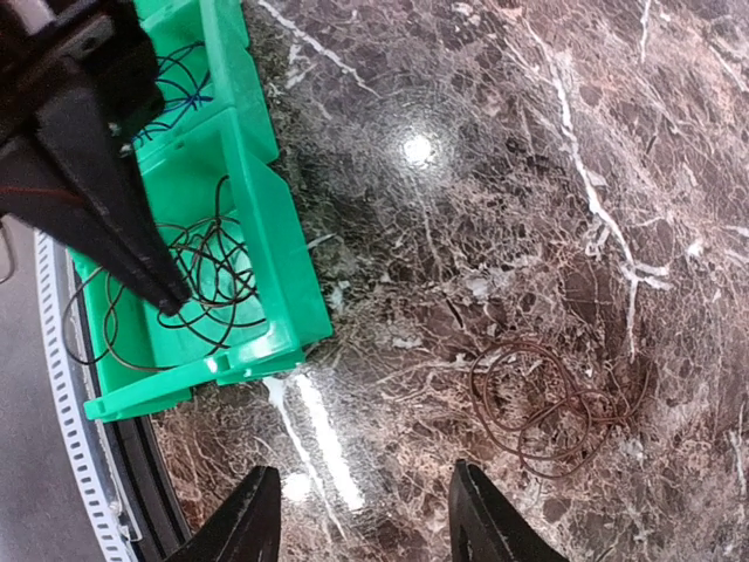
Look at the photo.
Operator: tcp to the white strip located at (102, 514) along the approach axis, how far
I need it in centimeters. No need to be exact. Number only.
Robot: 8
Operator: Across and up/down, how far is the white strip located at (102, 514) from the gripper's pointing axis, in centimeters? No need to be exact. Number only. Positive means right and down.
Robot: [-23, 20]
